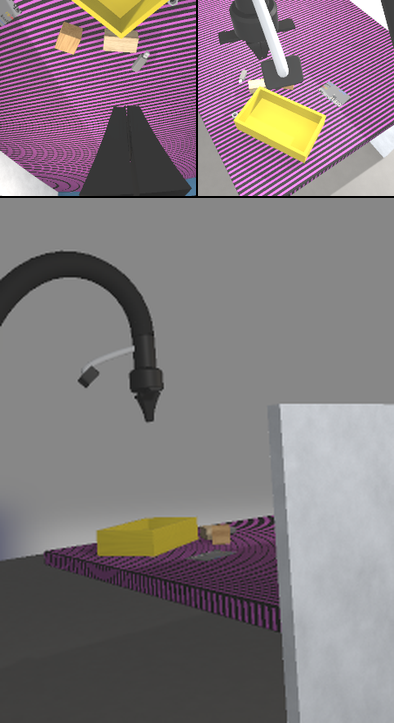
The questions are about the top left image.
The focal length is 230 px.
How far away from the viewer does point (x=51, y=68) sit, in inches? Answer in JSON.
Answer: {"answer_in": 18}
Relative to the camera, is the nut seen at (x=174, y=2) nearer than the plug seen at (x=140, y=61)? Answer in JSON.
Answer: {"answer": true}
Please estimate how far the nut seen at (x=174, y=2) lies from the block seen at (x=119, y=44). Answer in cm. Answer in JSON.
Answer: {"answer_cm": 12}
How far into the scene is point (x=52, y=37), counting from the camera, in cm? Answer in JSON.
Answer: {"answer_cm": 41}
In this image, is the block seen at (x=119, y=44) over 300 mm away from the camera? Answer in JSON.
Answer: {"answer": true}
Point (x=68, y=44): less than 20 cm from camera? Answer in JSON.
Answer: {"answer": false}
